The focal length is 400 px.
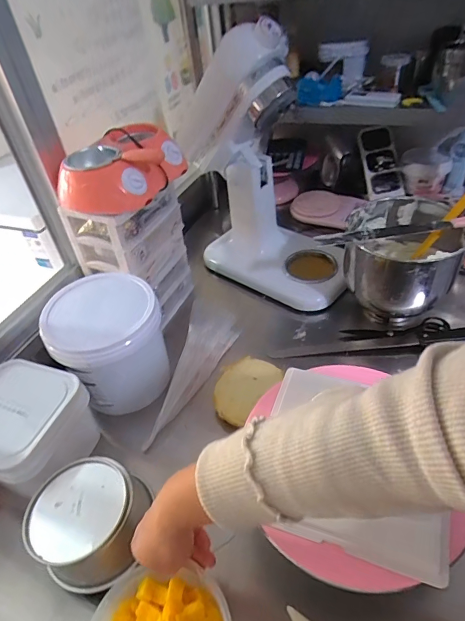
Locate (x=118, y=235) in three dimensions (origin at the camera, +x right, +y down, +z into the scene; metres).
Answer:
(-0.205, -0.134, 0.722)

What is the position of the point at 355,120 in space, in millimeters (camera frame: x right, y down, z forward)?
(285, -442, 936)

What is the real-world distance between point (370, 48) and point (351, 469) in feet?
3.423

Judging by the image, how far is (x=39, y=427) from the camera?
0.594 meters

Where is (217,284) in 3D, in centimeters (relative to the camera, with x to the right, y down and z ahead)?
(-3.8, -6.8, 104.0)

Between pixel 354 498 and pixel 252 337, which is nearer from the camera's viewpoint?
pixel 354 498

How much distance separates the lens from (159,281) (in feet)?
2.856

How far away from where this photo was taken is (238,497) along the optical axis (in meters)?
0.352

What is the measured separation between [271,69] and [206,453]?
27.51 inches

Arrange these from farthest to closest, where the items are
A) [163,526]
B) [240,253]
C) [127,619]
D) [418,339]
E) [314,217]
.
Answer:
[314,217] → [240,253] → [418,339] → [127,619] → [163,526]

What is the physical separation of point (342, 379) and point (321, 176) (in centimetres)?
81.0

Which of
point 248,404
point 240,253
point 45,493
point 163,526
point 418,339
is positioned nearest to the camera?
point 163,526

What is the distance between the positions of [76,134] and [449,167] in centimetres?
94.0

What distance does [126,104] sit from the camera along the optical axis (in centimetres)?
96.8

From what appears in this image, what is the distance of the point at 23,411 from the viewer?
615 mm

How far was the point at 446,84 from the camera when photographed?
0.911 metres

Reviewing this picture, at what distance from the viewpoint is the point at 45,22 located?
2.345ft

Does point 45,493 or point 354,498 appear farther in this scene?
point 45,493

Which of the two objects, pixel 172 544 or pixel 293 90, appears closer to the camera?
pixel 172 544

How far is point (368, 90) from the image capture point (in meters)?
0.956

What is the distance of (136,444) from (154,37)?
0.969m

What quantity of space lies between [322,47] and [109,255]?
82.8 centimetres

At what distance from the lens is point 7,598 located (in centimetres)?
82.4
